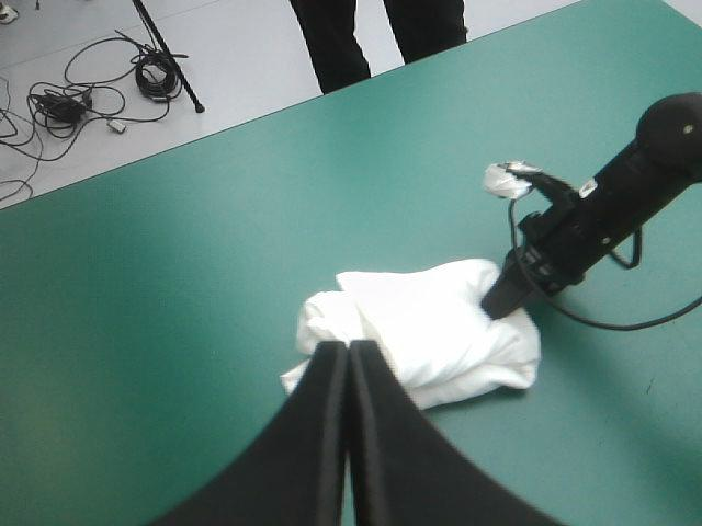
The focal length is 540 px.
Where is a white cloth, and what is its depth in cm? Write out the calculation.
Pixel: (444, 350)
Endpoints: (411, 273), (425, 407)
Apparent span = √((425 − 411)² + (407 − 273)²) = 135 px
Real span ≈ 12.8 cm
Depth = focal length × real span / apparent span = 540 × 12.8 / 135 = 51.2 cm
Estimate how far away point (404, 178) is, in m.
0.66
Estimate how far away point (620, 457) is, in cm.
46.7
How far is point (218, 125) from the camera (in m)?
1.88
